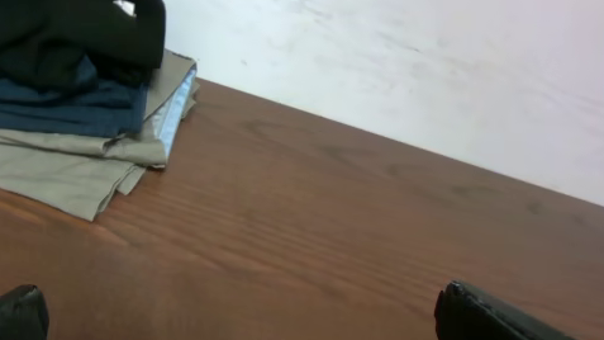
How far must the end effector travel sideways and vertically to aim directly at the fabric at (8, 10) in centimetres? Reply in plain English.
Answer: It needs 20.0 cm left and 3.3 cm up.
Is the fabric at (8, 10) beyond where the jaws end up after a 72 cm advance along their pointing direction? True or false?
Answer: false
